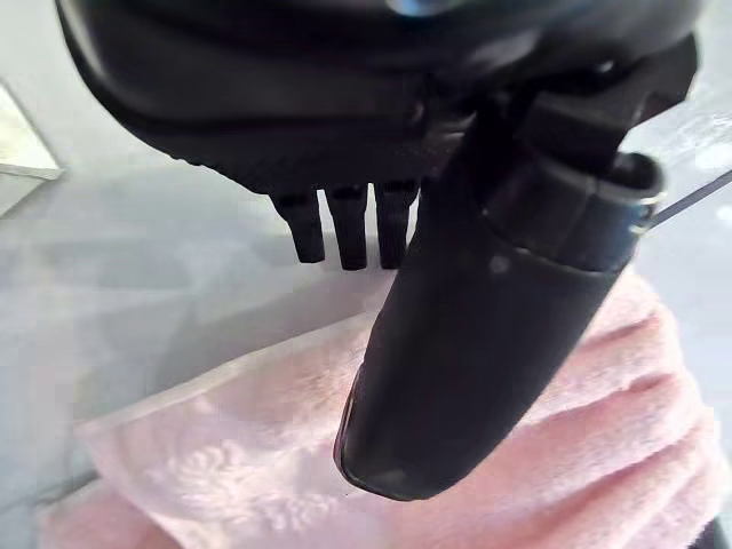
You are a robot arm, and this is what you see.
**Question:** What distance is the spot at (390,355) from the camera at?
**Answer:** 6.7 centimeters

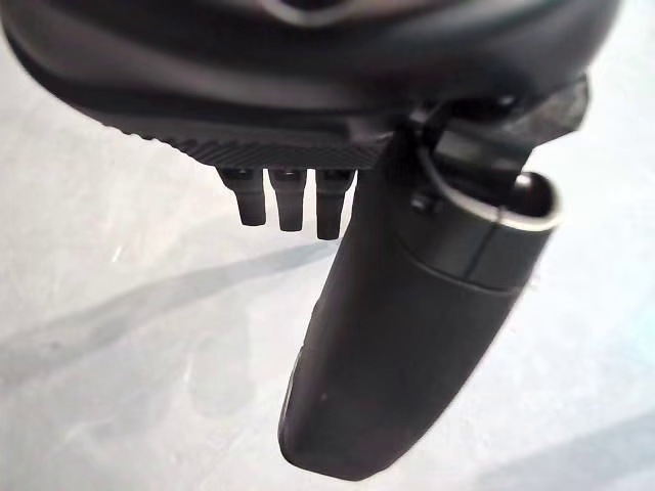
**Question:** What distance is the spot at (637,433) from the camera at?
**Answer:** 14.7 centimeters

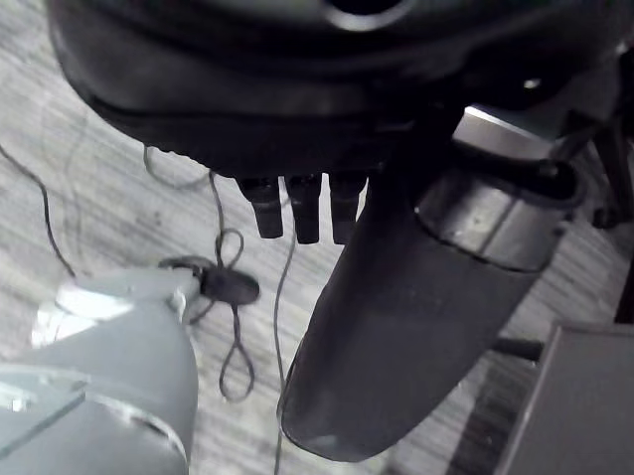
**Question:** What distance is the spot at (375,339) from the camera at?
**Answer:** 6.6 centimeters

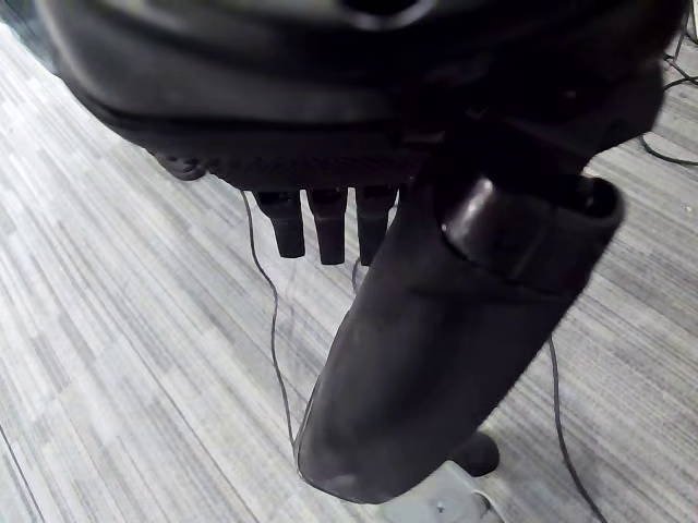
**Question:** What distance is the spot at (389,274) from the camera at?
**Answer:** 6.1 centimeters

